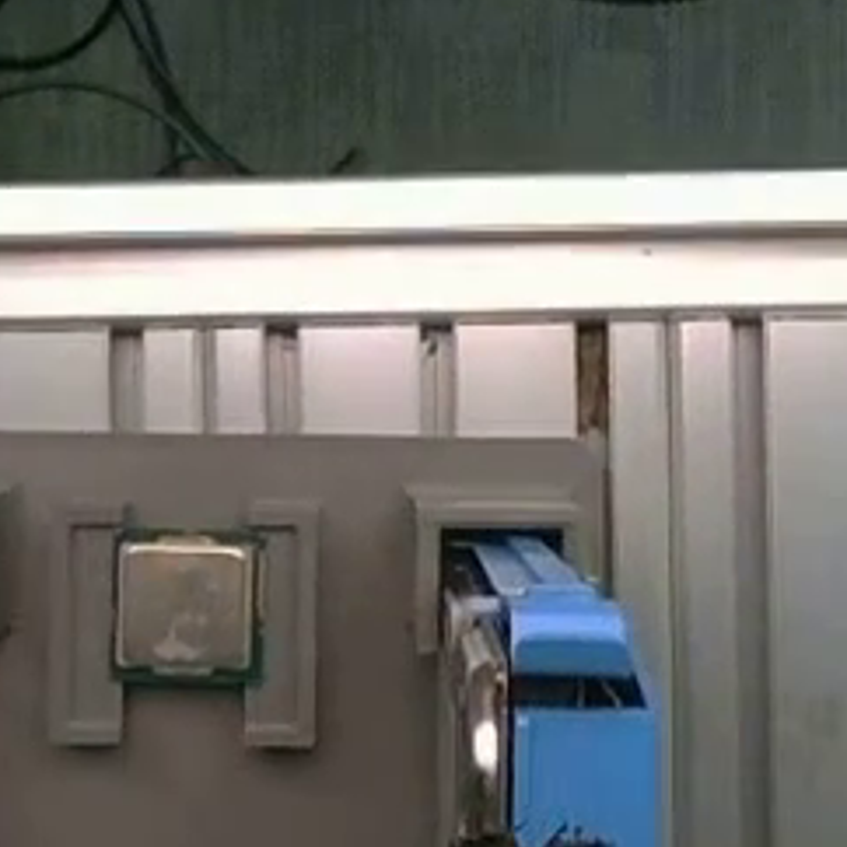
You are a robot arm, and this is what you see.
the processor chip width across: 33 mm
